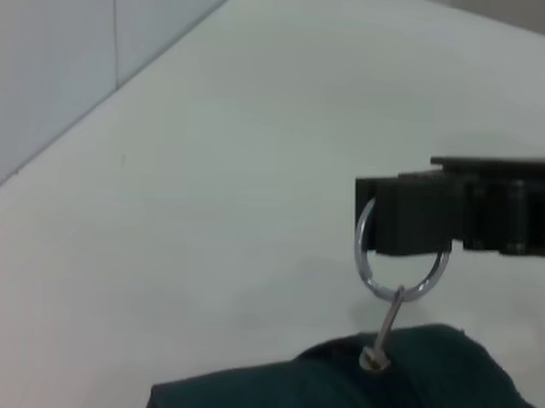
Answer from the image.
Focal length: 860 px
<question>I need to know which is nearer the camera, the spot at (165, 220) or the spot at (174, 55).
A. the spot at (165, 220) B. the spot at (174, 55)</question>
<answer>A.</answer>
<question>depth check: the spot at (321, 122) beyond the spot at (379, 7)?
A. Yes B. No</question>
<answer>B.</answer>
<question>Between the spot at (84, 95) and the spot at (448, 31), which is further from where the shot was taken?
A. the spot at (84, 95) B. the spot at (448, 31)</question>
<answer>B.</answer>
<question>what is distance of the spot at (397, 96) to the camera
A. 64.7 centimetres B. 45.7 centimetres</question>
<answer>A.</answer>
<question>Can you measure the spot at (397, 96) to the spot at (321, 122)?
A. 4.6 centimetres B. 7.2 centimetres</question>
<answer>B.</answer>
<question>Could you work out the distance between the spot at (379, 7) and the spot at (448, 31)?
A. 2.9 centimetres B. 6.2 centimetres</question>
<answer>B.</answer>
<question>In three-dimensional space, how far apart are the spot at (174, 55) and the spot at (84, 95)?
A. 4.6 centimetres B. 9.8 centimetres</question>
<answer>B.</answer>
